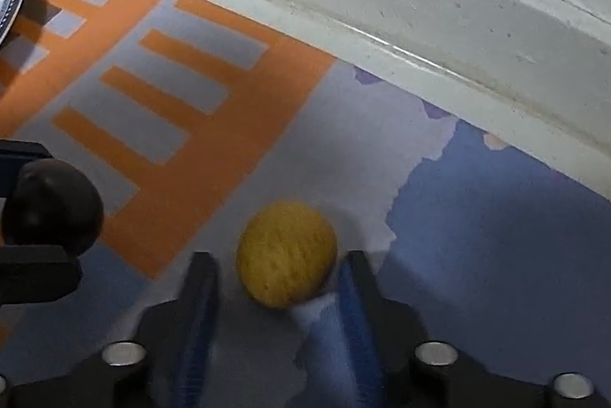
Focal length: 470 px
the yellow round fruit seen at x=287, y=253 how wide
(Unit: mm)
Best guess: 25 mm.

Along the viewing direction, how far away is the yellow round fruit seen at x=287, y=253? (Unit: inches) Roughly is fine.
That's 4 in.

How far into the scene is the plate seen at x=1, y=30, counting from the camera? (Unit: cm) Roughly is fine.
It's roughly 18 cm from the lens.

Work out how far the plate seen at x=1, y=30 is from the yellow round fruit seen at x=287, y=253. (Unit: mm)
About 165 mm.

